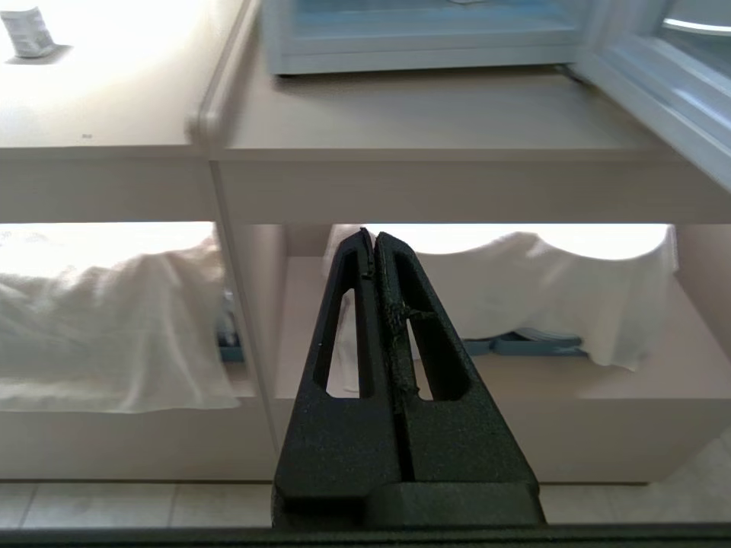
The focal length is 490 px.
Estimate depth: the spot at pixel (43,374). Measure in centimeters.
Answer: 82.8 centimeters
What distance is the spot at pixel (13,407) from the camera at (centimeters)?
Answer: 81.6 centimeters
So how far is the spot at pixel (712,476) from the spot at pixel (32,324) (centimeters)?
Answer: 149.0 centimeters
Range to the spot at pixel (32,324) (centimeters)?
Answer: 79.3 centimeters
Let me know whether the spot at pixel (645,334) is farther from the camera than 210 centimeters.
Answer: no
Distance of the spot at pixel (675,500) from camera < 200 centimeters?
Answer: yes
